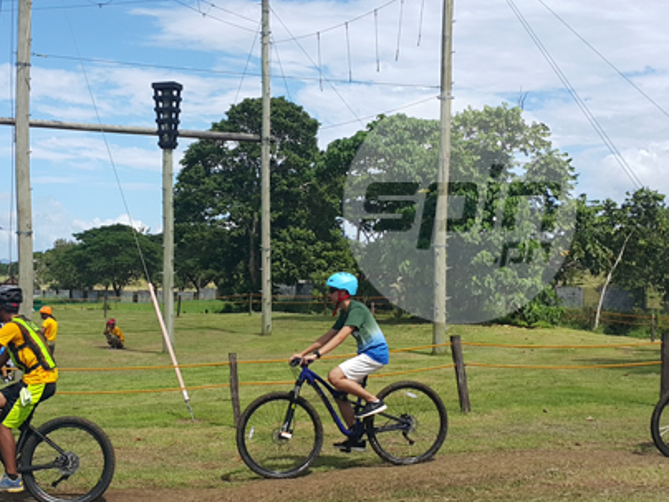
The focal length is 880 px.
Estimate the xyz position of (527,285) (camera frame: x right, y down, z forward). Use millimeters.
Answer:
(8815, 1587, 40241)

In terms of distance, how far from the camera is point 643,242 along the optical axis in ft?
160

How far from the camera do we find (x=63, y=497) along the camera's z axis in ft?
25.5

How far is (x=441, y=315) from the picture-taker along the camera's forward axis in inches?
973

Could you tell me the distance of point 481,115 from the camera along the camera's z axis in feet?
144

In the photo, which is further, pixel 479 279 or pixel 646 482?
pixel 479 279

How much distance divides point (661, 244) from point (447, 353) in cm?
2877

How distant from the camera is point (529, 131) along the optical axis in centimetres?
4321

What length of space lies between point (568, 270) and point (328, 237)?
53.9ft

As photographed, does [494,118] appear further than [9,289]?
Yes

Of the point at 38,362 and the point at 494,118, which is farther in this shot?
the point at 494,118

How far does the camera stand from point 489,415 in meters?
13.4

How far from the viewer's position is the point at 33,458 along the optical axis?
7.69 meters

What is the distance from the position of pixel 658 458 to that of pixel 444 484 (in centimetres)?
278

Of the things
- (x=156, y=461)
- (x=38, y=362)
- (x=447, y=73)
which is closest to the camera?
(x=38, y=362)

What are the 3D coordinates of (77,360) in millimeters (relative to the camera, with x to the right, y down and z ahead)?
(-7315, 3104, 25039)

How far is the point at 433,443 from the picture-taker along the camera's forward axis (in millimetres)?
9460

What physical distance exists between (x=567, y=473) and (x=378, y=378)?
10294 mm

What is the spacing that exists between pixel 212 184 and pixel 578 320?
26.8 meters

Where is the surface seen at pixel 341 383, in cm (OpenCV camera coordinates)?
(7, 131, 869)

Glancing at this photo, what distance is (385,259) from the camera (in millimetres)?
45310

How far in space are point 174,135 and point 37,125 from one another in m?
3.94

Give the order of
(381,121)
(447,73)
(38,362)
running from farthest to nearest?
1. (381,121)
2. (447,73)
3. (38,362)
